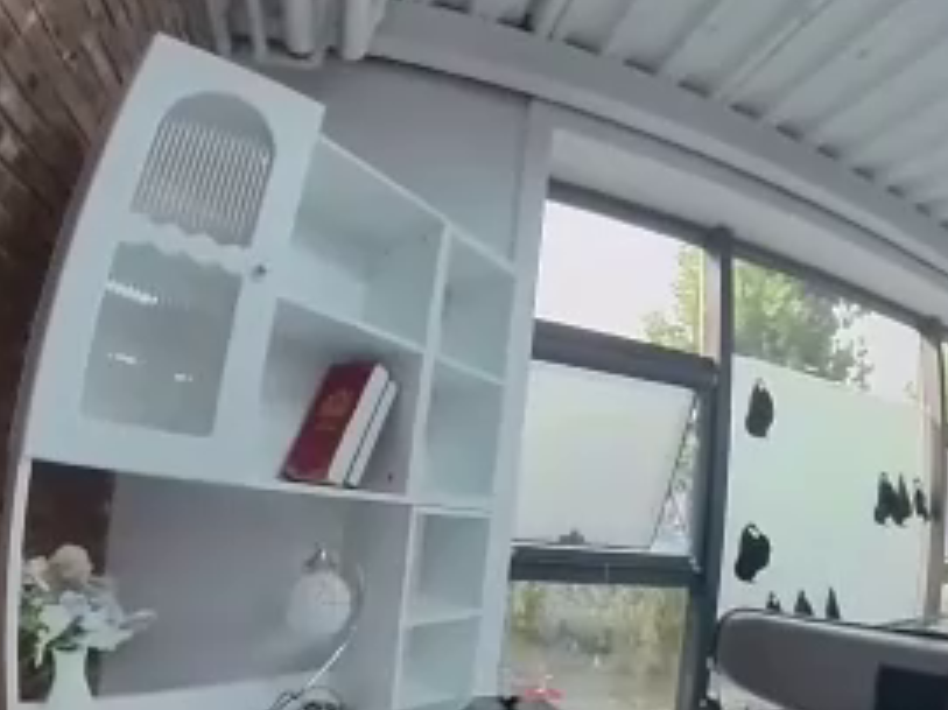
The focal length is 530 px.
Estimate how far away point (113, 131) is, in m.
0.579
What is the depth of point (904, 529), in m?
2.641
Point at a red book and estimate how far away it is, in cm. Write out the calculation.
Position in the image: (351, 389)
Edges: (309, 481), (365, 360)
Apparent span = sqrt((365 - 309)^2 + (481 - 360)^2) = 133 px
Real span ≈ 27.9 cm
Distance from the camera = focal length * real span / apparent span = 530 * 27.9 / 133 = 111.2 cm
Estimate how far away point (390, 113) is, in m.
1.594
